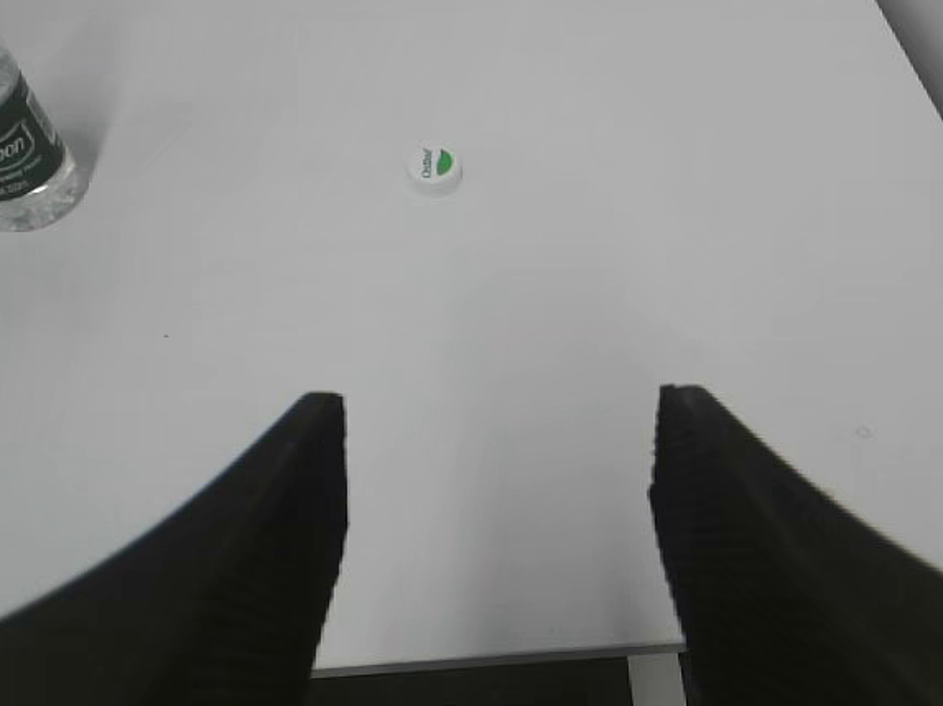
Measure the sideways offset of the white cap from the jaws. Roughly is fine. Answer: 0.03 m to the left.
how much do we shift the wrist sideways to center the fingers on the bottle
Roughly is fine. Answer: 0.24 m to the left.
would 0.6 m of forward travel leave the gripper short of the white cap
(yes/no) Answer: No.
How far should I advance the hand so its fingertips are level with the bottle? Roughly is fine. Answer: 0.32 m.
